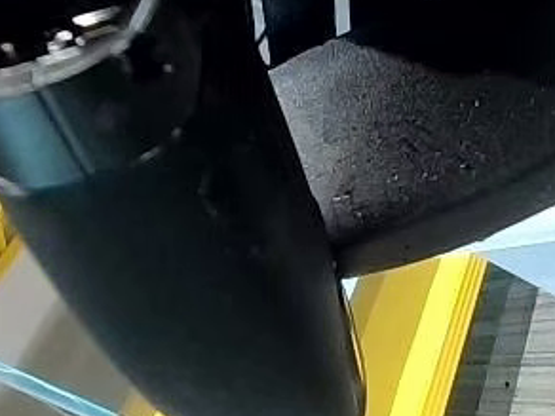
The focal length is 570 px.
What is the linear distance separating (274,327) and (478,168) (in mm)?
35

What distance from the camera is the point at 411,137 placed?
0.266 ft

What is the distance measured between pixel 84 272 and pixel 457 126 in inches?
2.04

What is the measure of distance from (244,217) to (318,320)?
21mm

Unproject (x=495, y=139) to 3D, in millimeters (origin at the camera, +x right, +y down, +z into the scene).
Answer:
(30, -9, 76)

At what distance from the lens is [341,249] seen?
83mm

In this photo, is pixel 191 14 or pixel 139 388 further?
pixel 139 388

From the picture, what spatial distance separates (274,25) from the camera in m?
0.108

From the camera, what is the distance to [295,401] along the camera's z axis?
8.2 cm

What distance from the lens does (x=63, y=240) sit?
0.065 m

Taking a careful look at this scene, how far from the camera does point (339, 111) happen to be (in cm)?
8.6

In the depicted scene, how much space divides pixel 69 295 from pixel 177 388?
1.9 centimetres

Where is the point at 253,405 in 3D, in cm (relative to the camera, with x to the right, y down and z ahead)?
(-0.3, 2.7, 8.1)

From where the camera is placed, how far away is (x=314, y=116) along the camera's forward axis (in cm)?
8.8

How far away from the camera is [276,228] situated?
0.070 metres

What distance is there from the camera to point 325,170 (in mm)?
85

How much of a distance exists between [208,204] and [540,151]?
0.044 metres

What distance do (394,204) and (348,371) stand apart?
0.086 feet

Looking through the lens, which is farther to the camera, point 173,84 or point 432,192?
point 432,192

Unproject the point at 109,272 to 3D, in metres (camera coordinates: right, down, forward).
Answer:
(-0.019, 0.007, 0.067)
